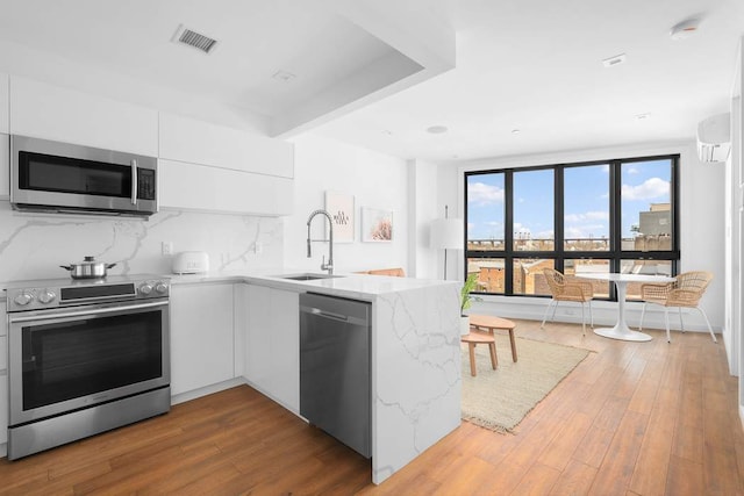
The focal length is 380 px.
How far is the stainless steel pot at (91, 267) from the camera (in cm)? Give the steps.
Edges: (59, 266), (116, 264)
Real size ≈ 37.7 cm
Size in the image = √((116 - 59)² + (266 - 264)²) = 57 px
Distance from the camera = focal length × real size / size in the image = 380 × 37.7 / 57 = 251.3 cm
